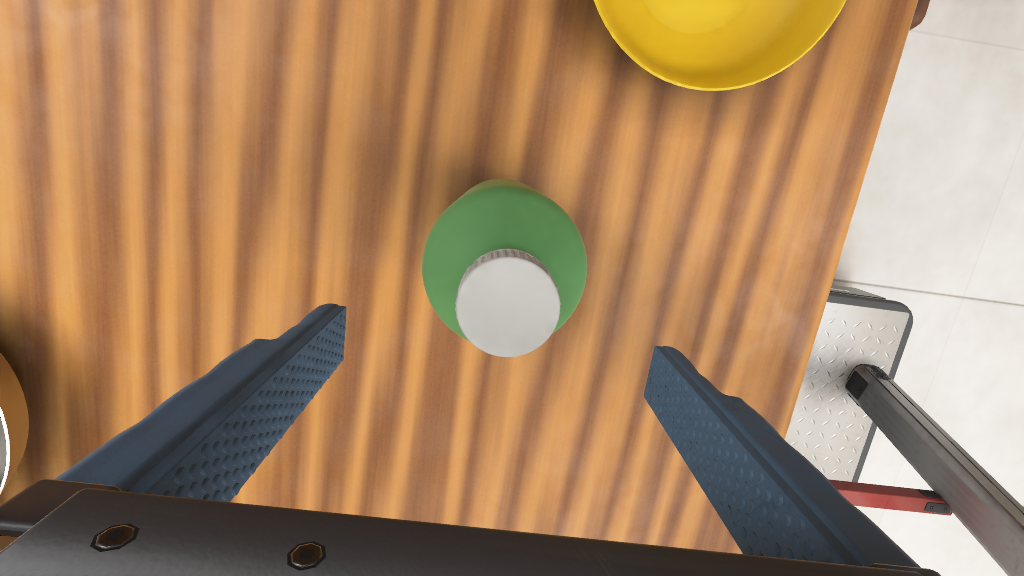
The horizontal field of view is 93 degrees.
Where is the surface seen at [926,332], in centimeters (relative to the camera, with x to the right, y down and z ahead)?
(102.9, 11.0, 121.4)

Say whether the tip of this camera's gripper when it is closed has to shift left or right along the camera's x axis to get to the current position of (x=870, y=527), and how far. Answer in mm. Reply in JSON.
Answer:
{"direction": "right", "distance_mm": 82}

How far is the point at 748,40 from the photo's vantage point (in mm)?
356

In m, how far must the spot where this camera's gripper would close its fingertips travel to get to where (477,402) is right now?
0.240

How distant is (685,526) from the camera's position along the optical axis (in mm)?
472

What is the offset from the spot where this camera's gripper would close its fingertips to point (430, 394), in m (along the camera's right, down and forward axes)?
(-0.067, 0.067, 0.224)

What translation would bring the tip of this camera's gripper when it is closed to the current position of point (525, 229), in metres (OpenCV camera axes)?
(0.011, -0.054, 0.017)

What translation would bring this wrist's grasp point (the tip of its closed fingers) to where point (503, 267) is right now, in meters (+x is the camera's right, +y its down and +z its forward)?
(0.002, -0.035, -0.026)

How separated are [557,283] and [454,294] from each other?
0.048 meters

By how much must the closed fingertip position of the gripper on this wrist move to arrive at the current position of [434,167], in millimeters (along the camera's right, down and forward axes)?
(-56, -122, 177)

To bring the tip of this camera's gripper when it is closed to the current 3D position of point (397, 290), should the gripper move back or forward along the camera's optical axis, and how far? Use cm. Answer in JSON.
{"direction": "forward", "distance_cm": 20.0}

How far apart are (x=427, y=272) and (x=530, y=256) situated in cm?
6.9

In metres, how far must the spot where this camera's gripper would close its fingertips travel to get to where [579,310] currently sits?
0.219

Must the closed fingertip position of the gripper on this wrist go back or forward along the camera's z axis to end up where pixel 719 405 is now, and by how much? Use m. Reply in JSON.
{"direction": "back", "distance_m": 0.052}

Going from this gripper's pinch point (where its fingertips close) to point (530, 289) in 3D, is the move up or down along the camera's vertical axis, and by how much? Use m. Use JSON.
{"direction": "up", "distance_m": 0.027}

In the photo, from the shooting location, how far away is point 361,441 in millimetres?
439

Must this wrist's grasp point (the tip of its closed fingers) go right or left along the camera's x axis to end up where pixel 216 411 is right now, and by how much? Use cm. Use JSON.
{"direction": "left", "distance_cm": 6.3}

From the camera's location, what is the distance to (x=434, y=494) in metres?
0.455

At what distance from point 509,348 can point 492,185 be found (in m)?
0.101

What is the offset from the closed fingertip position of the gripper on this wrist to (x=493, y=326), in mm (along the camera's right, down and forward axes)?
(-2, -13, -21)
